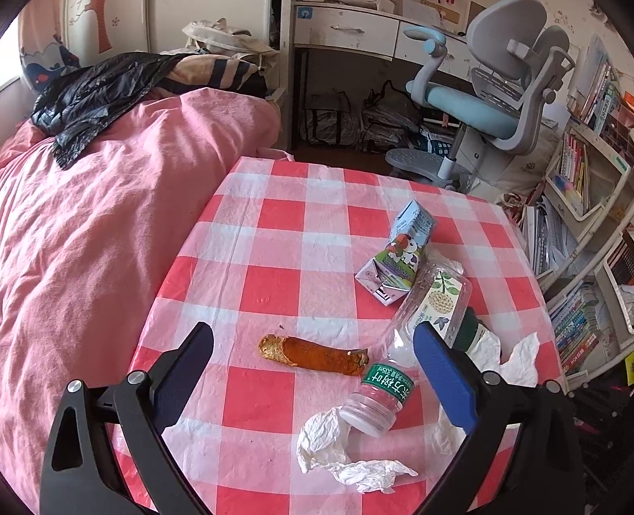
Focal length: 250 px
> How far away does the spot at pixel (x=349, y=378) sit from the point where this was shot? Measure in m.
0.202 m
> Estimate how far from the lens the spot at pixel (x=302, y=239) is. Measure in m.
0.297 m
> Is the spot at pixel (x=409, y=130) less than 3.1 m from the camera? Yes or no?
yes
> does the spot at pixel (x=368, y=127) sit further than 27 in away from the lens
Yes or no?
yes
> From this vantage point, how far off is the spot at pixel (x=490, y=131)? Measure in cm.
51.5 cm
